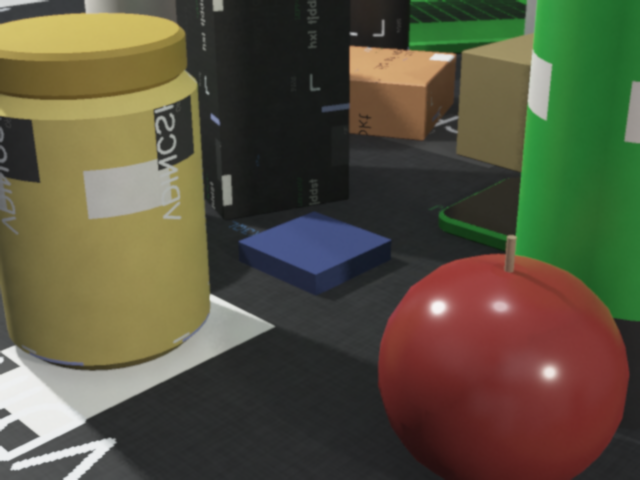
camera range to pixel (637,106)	26 centimeters
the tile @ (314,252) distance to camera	40 centimeters
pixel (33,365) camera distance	34 centimeters
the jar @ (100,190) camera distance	30 centimeters
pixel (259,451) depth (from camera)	29 centimeters
